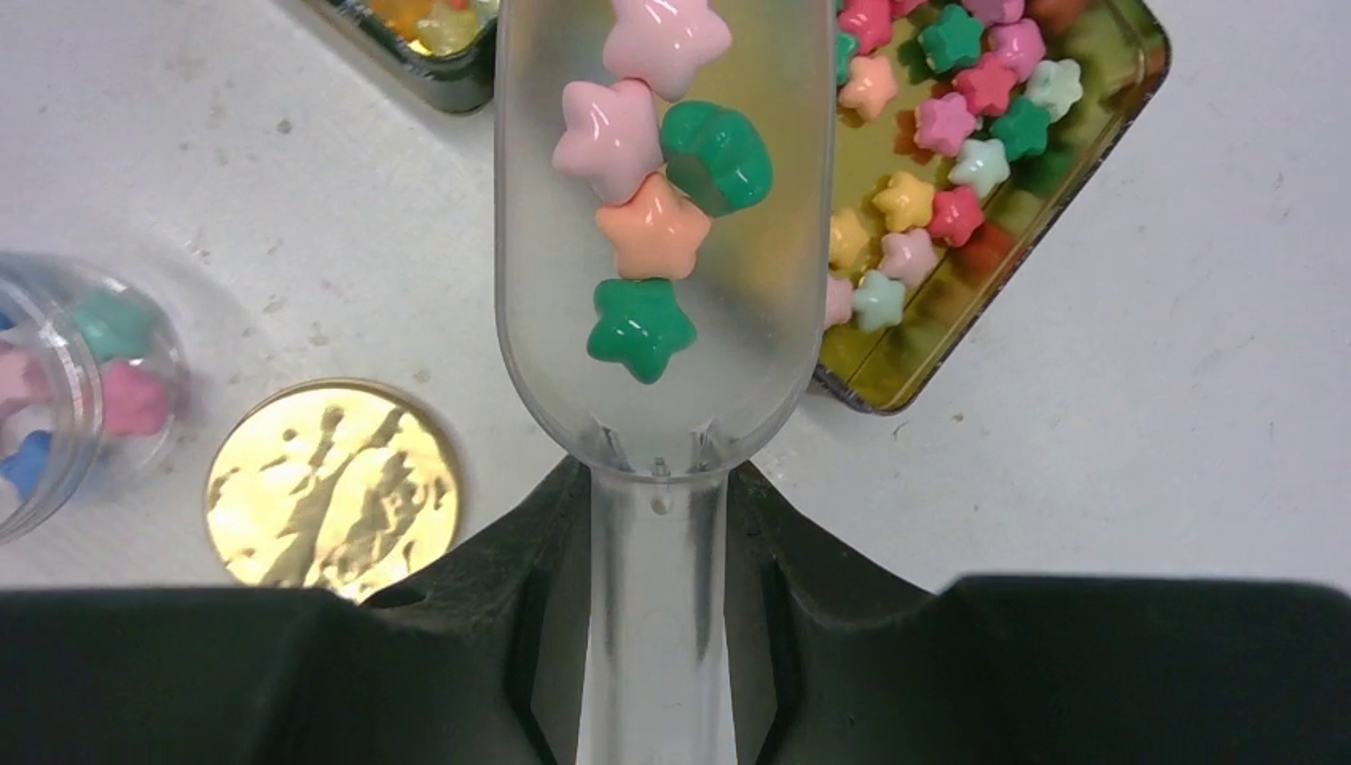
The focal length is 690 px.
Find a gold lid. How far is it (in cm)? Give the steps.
Pixel: (335, 469)
Edge pixels: (213, 468), (458, 507)
Size in pixels = √((458 - 213)² + (507 - 468)²) = 248 px
Real size ≈ 8.1 cm
Depth = focal length · real size / size in pixels = 690 · 8.1 / 248 = 22.5 cm
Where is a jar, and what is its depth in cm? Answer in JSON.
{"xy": [91, 357], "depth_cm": 20.7}
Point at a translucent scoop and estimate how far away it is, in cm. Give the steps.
Pixel: (663, 434)
Edge pixels: (515, 382), (805, 382)
Size in pixels = 805 - 515 = 290 px
Real size ≈ 5.3 cm
Depth = focal length · real size / size in pixels = 690 · 5.3 / 290 = 12.6 cm
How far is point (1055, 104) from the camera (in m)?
0.272
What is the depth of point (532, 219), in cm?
12.3
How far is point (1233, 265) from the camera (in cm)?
32.5
